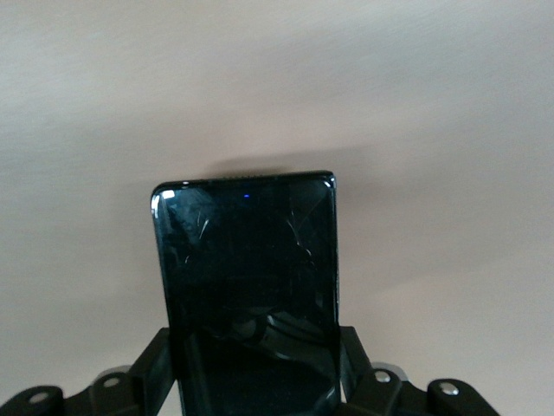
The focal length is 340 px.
Input: closer to camera: the black phone at (247, 287) or the point at (73, 304)?
Output: the black phone at (247, 287)
Input: closer to camera: the point at (74, 201) or the point at (154, 371)?
Output: the point at (154, 371)
Input: closer to camera: the point at (191, 219) or the point at (164, 312)?
Output: the point at (191, 219)
Input: closer to camera: the point at (513, 87) or the point at (146, 52)?
Output: the point at (146, 52)
Input: If I drew a straight line from the point at (154, 371) to the black phone at (247, 287), how long would it be in m?
Output: approx. 0.047 metres
Input: Find the real distance, not the image one, between the point at (513, 87) and the point at (146, 52). Report lengths in m.
Output: approx. 0.176 metres
